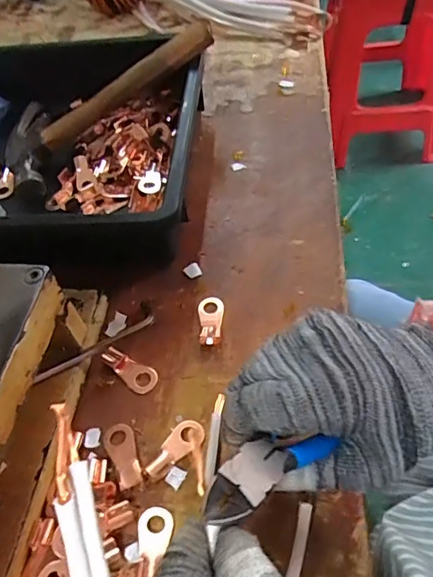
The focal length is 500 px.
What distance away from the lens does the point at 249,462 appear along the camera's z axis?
19.5 centimetres

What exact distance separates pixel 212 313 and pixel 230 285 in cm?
3.2

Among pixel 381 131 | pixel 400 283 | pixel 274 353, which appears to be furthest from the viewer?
pixel 381 131

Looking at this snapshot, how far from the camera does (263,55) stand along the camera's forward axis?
1.831 ft

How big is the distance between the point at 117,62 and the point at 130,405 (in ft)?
1.201

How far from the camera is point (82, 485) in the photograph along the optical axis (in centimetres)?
18.5

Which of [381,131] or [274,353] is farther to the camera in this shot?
[381,131]

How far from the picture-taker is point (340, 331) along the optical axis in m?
0.233

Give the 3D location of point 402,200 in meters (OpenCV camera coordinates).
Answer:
(0.481, -0.228, 1.275)

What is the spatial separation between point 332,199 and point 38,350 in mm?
256

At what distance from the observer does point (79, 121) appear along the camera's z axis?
0.455 m

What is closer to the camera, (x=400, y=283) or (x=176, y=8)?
(x=176, y=8)

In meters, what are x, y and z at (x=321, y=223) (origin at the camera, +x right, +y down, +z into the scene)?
(0.083, -0.051, 0.393)

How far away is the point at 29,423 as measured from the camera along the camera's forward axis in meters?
0.301

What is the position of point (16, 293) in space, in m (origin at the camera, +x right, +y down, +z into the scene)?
(-0.110, 0.003, 0.279)

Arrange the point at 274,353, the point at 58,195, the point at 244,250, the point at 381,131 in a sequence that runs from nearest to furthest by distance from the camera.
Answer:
the point at 274,353 < the point at 244,250 < the point at 58,195 < the point at 381,131

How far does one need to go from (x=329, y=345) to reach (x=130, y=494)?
0.496 ft

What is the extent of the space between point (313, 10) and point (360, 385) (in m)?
0.543

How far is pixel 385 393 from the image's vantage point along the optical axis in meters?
0.211

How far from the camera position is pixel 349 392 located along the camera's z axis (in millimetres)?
204

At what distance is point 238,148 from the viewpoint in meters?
0.468

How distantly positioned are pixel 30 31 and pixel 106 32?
9.6 cm

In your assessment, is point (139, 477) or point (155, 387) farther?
point (155, 387)
